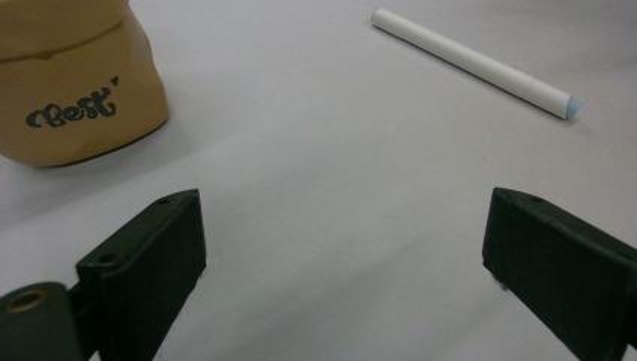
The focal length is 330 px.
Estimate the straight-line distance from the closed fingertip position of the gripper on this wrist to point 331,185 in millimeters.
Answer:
48

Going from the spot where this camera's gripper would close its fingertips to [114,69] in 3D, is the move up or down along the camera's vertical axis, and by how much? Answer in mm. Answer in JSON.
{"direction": "up", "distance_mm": 54}

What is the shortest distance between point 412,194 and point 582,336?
0.096 m

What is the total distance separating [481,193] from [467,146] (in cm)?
3.1

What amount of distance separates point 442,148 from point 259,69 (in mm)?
126

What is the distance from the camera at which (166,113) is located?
0.576ft

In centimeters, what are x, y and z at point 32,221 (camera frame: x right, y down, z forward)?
(-12.6, 1.9, 14.3)

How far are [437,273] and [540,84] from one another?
0.139 meters

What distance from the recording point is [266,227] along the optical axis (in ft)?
0.477

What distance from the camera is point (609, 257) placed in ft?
0.198

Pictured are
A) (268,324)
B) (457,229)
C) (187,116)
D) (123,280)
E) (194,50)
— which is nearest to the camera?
(123,280)

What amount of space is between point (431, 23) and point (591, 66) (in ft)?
0.378

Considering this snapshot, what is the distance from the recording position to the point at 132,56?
144mm

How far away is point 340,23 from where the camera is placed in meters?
0.253

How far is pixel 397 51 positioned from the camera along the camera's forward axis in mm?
231

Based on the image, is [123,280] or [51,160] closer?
[123,280]

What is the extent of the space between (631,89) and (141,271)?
0.294 metres

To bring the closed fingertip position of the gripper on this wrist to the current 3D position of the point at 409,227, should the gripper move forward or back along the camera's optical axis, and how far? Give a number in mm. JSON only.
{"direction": "forward", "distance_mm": 35}

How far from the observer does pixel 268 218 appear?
0.148 metres

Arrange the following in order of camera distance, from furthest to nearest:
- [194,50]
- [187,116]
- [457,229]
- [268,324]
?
[194,50]
[187,116]
[457,229]
[268,324]

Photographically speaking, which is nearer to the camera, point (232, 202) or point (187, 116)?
point (232, 202)

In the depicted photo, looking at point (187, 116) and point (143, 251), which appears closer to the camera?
point (143, 251)

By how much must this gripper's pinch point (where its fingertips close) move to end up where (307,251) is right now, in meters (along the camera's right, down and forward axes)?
(-0.015, 0.024, 0.027)

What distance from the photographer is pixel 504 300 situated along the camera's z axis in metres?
0.129

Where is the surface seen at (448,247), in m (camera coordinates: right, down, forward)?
(0.058, 0.030, 0.142)

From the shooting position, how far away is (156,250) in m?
0.069

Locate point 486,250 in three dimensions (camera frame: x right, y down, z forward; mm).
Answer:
(49, 20, 94)
